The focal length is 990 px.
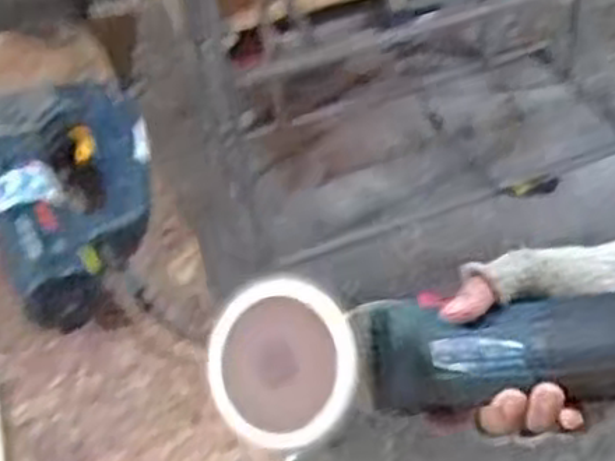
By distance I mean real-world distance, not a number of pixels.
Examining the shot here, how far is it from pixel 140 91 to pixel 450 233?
0.69 m

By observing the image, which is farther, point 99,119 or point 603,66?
point 603,66

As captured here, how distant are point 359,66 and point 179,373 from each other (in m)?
1.28

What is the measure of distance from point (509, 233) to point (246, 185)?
1.611 feet

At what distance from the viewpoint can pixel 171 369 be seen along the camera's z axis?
0.77m

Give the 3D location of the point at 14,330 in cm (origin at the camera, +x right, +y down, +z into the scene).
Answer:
(-22.5, 7.7, 80.1)

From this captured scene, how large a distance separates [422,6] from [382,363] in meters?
1.29

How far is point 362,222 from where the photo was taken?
1760 millimetres

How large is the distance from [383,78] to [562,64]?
0.36m

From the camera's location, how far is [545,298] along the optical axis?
532 mm

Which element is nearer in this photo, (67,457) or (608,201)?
(67,457)

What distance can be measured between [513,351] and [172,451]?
0.994ft

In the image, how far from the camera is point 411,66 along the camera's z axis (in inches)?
77.07

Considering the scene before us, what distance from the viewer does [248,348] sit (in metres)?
0.55

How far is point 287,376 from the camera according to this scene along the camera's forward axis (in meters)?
0.54

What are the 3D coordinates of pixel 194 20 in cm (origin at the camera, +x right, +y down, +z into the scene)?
(-21.1, -39.8, 189.5)

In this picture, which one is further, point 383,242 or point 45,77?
point 383,242

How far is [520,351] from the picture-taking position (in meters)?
0.52

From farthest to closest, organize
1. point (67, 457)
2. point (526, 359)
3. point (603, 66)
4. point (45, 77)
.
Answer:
point (603, 66)
point (45, 77)
point (67, 457)
point (526, 359)

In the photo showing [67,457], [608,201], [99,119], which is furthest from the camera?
[608,201]

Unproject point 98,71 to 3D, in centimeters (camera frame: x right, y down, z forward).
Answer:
(-19.7, -15.1, 96.4)

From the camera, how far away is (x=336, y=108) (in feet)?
6.34

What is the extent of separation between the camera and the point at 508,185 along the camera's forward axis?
176.3cm
